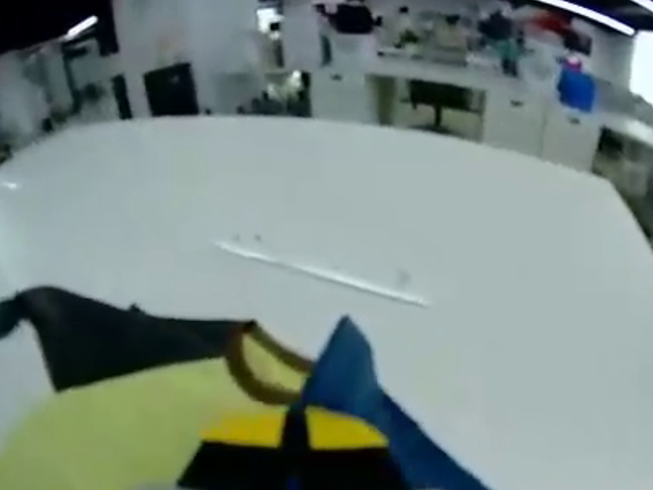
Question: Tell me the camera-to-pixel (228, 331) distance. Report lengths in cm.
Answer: 33.1

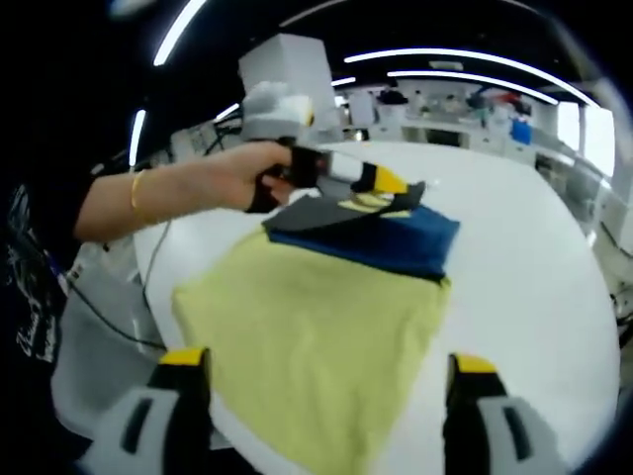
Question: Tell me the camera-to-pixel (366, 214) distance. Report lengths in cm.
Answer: 37.1

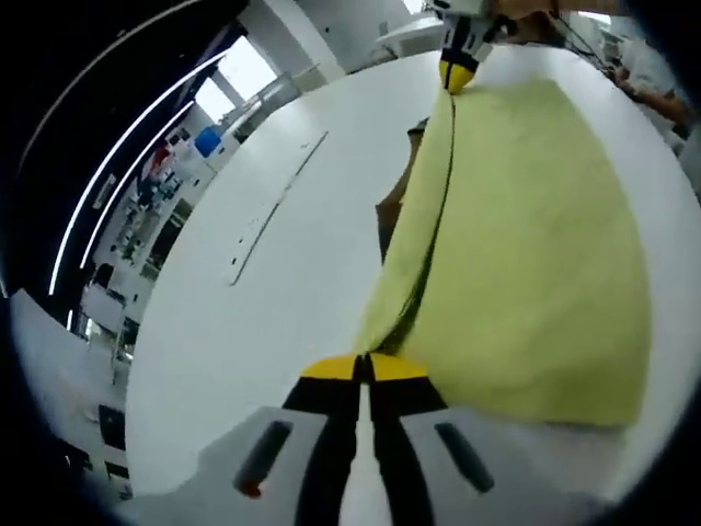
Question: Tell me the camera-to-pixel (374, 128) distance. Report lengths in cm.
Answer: 29.4

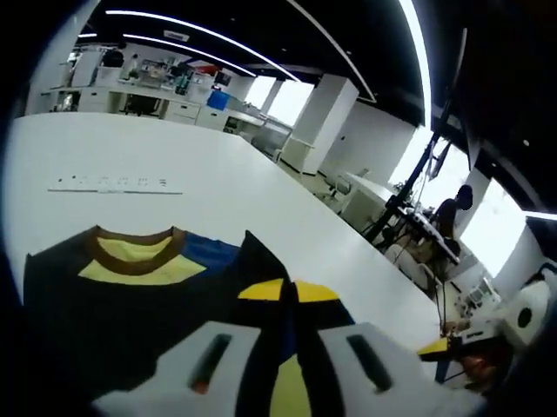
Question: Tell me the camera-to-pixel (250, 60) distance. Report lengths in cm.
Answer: 513.3

